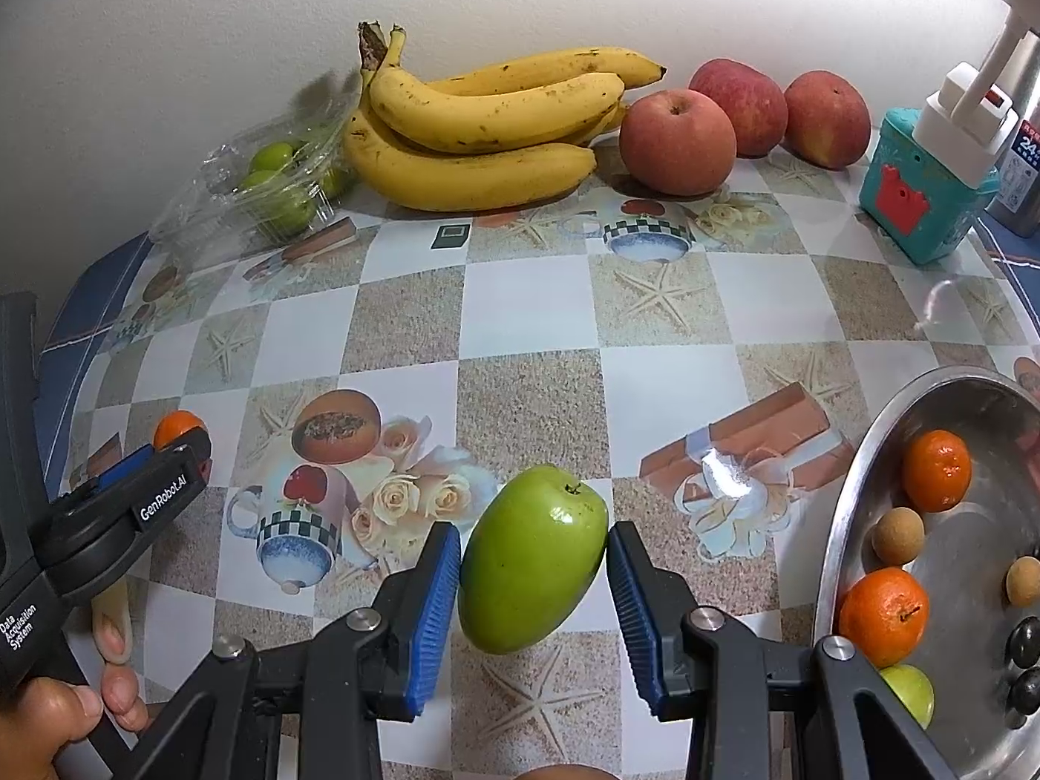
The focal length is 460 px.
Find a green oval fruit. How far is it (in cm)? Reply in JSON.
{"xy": [531, 561], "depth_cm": 10.9}
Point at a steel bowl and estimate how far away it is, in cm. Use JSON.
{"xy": [851, 502], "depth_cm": 13.3}
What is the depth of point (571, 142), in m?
0.246
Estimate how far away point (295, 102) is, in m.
0.298
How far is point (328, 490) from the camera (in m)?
0.199
